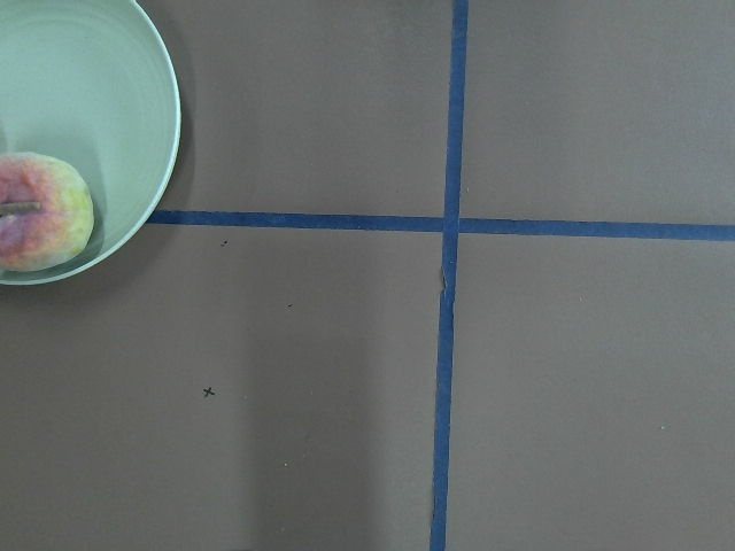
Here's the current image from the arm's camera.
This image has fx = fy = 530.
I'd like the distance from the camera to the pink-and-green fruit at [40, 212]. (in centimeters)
Looks like 32.3 centimeters.

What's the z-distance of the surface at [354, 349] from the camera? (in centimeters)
37.0 centimeters from the camera.

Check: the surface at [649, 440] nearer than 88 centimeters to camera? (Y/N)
Y

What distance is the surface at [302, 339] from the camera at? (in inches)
14.7 inches, roughly.

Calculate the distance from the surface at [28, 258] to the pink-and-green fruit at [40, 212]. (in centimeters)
About 3.0 centimeters, straight-line.

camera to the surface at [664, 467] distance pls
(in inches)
Maybe 13.8 inches.

